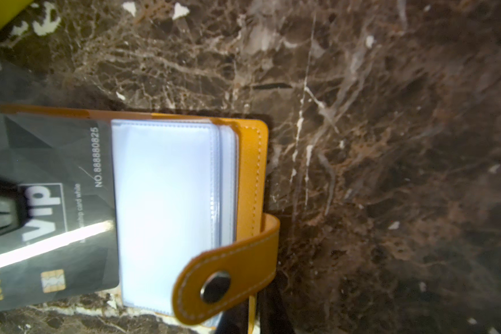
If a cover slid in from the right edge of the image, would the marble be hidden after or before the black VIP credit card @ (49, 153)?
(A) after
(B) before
B
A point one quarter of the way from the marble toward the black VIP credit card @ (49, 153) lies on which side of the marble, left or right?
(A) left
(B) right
A
